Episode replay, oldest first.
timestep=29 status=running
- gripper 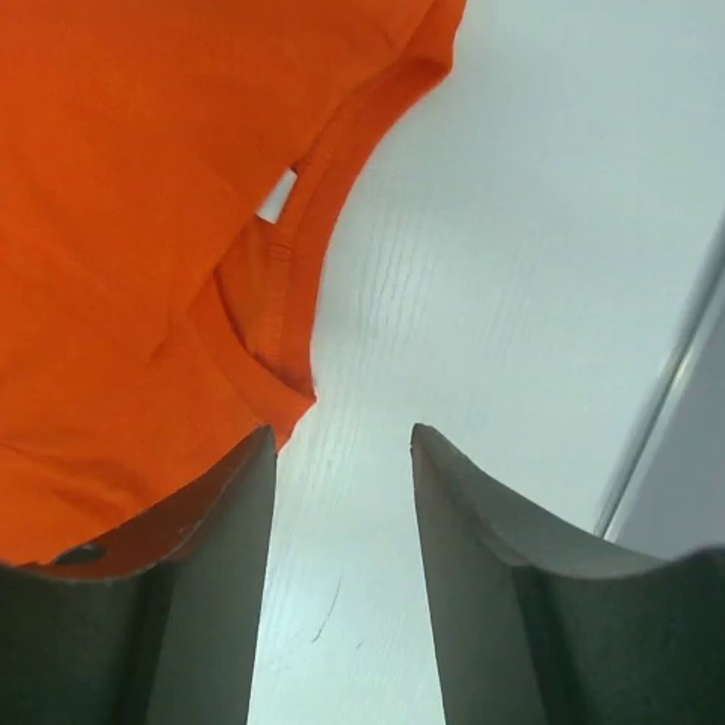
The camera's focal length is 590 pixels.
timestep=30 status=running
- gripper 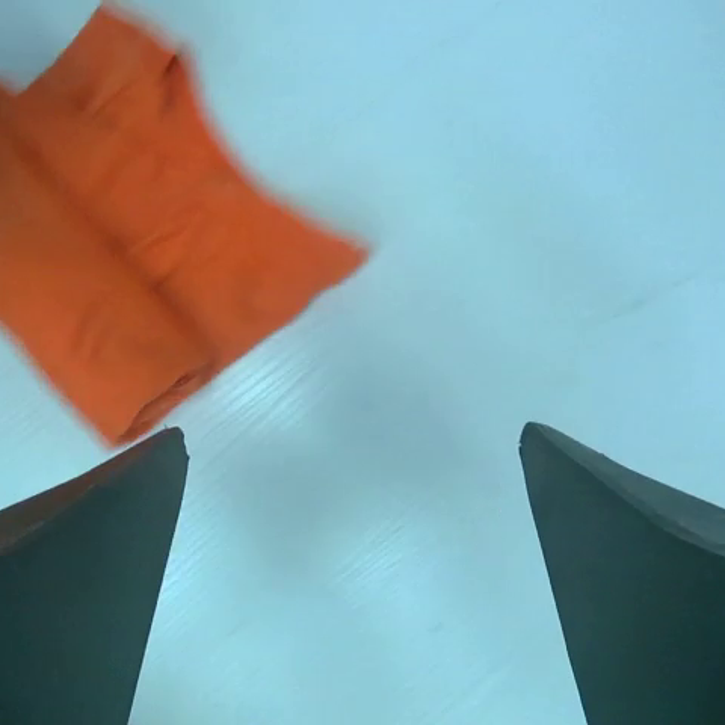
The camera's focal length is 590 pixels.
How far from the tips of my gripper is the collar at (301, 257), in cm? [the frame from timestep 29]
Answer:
Estimated at 15cm.
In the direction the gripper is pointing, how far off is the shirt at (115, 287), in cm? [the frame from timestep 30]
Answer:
About 17cm along the axis.
